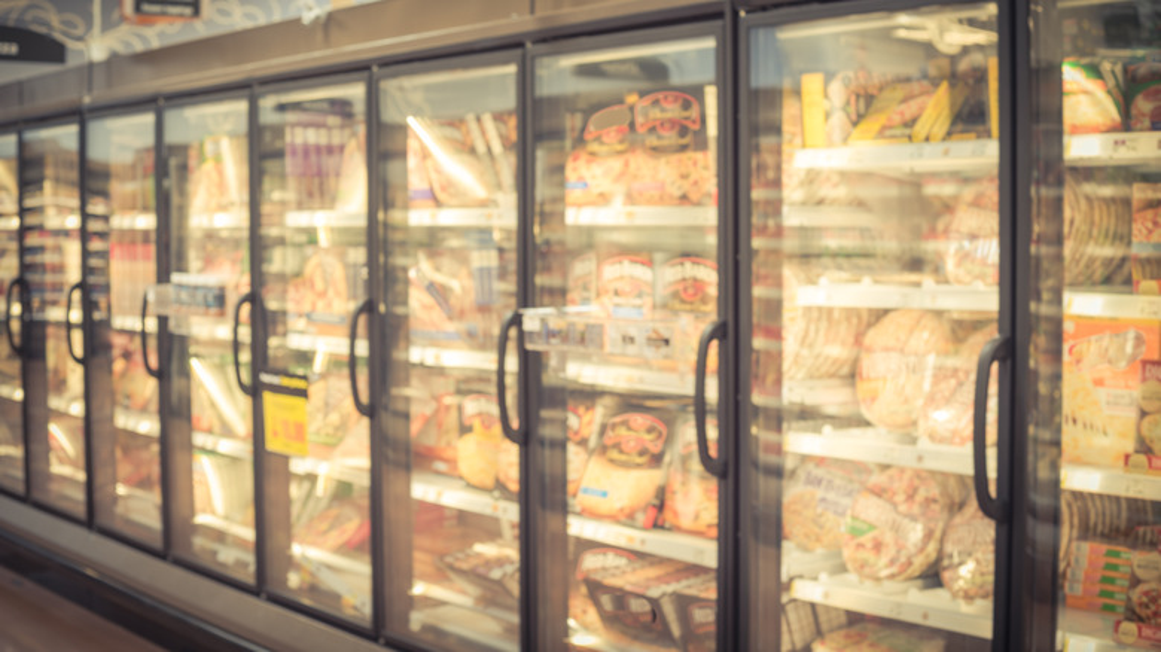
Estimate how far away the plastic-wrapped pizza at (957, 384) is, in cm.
233.8
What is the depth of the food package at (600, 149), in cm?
283.4
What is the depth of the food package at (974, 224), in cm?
227.0
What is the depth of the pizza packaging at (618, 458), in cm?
284.4
